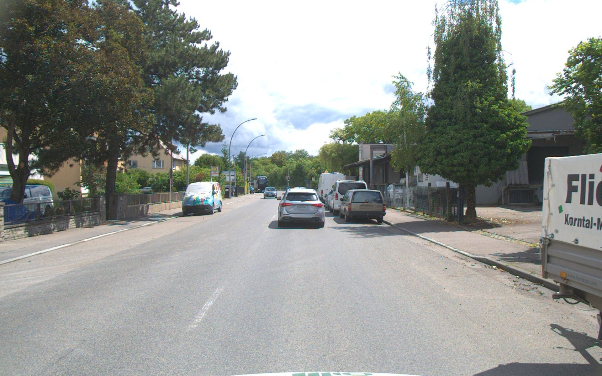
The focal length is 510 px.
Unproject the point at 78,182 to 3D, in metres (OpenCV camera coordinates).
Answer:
(-20.32, -0.21, 45.26)

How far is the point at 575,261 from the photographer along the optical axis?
4327mm

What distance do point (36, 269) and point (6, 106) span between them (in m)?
8.81

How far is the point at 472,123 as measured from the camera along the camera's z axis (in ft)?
62.8

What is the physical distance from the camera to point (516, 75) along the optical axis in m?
19.9

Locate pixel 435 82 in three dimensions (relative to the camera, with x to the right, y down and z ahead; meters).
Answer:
(5.29, -3.99, 20.69)

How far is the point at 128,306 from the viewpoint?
664cm

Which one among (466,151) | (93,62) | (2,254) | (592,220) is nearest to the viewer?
(592,220)

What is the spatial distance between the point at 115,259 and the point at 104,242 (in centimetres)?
453

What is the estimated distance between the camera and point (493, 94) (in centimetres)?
1955

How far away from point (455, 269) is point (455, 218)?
11.6 m

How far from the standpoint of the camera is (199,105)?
25573 mm

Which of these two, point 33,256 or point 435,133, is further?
point 435,133

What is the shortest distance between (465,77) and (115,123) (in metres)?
13.6

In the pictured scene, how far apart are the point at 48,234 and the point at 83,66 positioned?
18.8 feet

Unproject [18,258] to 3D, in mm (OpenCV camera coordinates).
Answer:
(-6766, 1647, 11901)

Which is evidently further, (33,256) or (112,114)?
(112,114)

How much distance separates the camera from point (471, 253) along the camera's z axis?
1207 cm

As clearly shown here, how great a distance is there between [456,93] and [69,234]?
15.2m

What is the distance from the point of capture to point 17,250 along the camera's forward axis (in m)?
13.2

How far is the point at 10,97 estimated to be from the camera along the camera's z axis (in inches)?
635

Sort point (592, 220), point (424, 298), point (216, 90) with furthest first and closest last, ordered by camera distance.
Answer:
point (216, 90), point (424, 298), point (592, 220)

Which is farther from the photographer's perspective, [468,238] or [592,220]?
[468,238]
